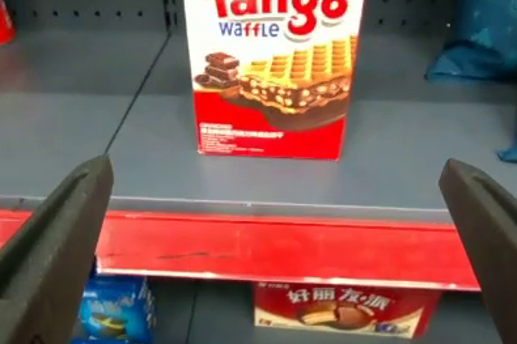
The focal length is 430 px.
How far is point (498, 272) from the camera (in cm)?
9.6
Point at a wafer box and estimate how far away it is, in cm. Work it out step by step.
Position in the image: (275, 54)
Edge pixels: (189, 54), (356, 54)
Size in pixels = 356 - 189 = 167 px
True size ≈ 10.9 cm
Distance = focal length · true size / size in pixels = 430 · 10.9 / 167 = 28.1 cm
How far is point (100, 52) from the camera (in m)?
0.474
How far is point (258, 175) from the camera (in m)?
0.307
